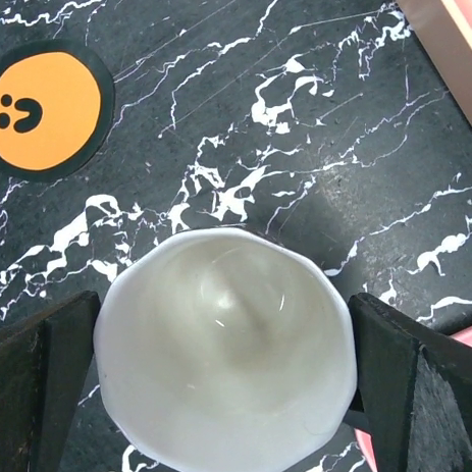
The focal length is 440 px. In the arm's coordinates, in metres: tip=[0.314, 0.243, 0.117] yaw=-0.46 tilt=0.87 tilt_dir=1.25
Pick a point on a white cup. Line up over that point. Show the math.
White cup: at (236, 407)
Going straight down, the gripper lands at: (257, 277)
Offset right in the picture ≈ 0.005 m (measured parallel to the ground, though from here the point appears left of the landing spot)
Offset up in the picture ≈ -0.035 m
Picture right, in the arm's axes = (cos(yaw), sin(yaw)) = (cos(-0.46), sin(-0.46)) = (0.896, -0.444)
Picture up, in the arm's axes = (-sin(yaw), cos(yaw)) = (0.444, 0.896)
Move = offset right * picture right + offset up * picture up = 0.005 * (0.896, -0.444) + (-0.035) * (0.444, 0.896) = (-0.011, -0.034) m
Goal = tip + move = (0.314, 0.243) + (-0.011, -0.034) = (0.303, 0.209) m
Length of the move = sqrt((-0.011)^2 + (-0.034)^2) = 0.036 m
Lined up before the move (within 0.02 m)? 0.036 >= 0.02, so no
